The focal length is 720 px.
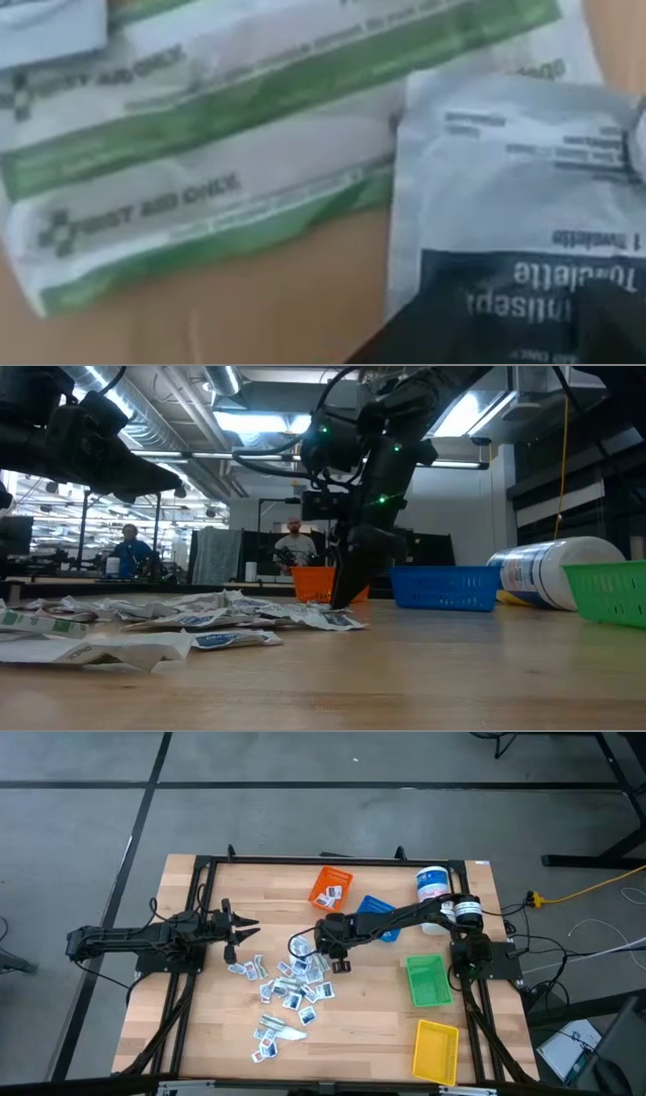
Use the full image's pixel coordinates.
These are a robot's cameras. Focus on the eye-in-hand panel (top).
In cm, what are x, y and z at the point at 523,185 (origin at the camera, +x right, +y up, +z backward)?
(2.9, 0.0, -10.1)

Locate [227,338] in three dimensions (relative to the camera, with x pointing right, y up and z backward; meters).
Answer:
(-0.013, -0.023, -0.107)

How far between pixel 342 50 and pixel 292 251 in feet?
0.098

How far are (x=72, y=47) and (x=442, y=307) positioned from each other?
6.0 centimetres

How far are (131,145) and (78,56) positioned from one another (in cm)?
1.4

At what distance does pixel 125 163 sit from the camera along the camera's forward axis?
0.345 feet

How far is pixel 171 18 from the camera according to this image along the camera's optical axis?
0.105 meters

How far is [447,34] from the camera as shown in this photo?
103 mm

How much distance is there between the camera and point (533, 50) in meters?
0.102

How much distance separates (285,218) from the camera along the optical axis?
10.6cm

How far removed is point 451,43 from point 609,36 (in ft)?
0.085

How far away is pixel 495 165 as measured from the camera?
10.1 cm

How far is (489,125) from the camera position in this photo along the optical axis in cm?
10.1

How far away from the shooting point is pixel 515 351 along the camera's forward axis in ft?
0.336
